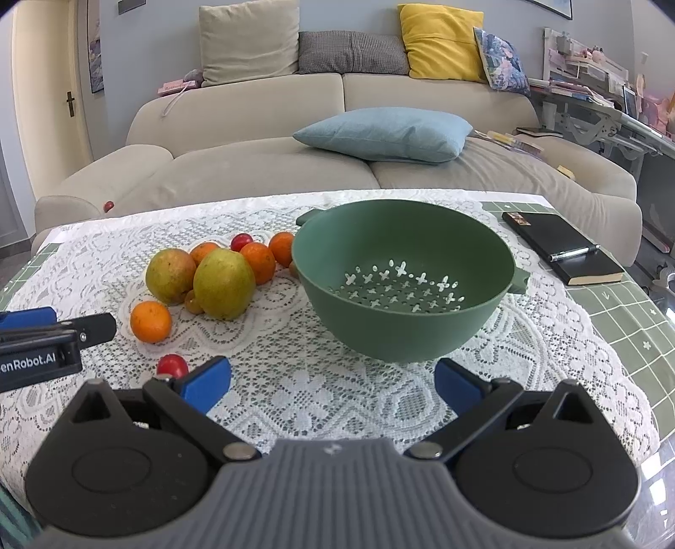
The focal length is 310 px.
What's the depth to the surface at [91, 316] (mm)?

151 mm

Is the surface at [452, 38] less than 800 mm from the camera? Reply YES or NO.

NO

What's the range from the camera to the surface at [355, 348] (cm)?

24.5 cm

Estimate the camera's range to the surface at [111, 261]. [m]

0.435 m

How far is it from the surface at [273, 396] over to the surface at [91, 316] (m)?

0.153 m

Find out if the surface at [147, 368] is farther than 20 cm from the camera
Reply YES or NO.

YES

